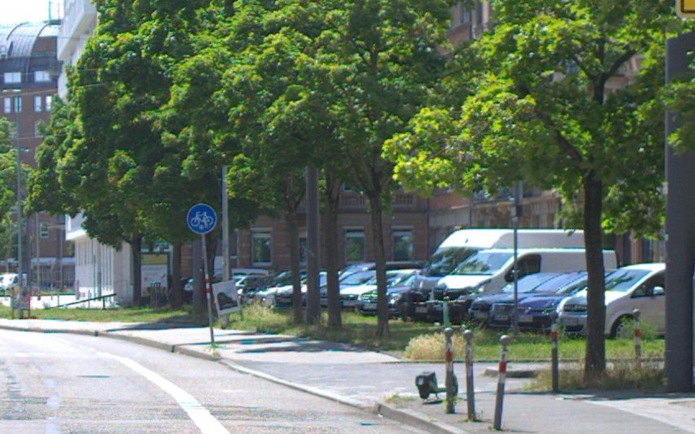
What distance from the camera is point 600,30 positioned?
33.1 meters

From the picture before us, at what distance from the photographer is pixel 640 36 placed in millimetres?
31385

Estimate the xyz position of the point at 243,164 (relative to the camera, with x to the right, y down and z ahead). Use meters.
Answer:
(-2.59, -1.31, 71.06)

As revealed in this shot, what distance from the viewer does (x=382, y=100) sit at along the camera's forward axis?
2251 inches

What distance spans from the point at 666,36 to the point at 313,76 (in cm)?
2569

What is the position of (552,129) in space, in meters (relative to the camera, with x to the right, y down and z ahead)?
(2.40, -1.02, 33.50)

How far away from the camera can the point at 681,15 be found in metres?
30.1

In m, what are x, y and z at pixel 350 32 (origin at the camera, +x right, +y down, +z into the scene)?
(0.06, -3.70, 57.52)

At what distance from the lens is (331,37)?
58.2 m

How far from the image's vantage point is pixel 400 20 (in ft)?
184

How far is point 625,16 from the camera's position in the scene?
1222 inches

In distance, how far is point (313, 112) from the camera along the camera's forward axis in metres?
54.6

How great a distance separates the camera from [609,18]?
3397 cm
